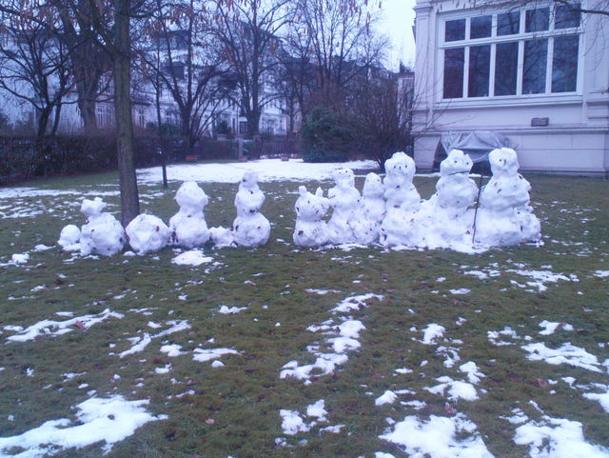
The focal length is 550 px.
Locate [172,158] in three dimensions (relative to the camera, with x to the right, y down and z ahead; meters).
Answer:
(-6.88, -3.68, 28.84)

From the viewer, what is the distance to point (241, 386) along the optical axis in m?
3.93

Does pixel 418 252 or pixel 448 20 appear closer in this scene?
pixel 418 252

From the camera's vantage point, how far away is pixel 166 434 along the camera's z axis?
3.30 m

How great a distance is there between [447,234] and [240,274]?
3.22m

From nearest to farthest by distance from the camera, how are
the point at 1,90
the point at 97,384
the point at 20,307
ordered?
the point at 97,384 < the point at 20,307 < the point at 1,90

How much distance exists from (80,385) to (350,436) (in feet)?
6.56

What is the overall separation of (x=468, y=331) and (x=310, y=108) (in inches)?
1191

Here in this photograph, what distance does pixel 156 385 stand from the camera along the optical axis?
3.93m

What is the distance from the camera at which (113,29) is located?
8.33m

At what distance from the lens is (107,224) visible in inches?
306

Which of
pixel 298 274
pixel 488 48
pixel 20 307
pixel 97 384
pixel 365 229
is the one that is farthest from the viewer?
pixel 488 48

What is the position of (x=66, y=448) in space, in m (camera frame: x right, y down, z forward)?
(-1.36, 1.25, 3.15)

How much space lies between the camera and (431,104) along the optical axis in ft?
69.4

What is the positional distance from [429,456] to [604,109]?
18416 millimetres

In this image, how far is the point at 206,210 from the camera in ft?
38.5

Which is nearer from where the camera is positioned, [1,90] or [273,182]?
[273,182]

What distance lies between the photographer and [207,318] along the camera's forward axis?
17.3 ft

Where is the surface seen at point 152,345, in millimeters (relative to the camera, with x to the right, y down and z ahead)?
(-1283, 981, 4668)

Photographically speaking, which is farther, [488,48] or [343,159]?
[343,159]

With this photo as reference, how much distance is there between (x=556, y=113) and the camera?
756 inches

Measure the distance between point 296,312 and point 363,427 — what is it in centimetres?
216

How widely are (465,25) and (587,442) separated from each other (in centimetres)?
1997
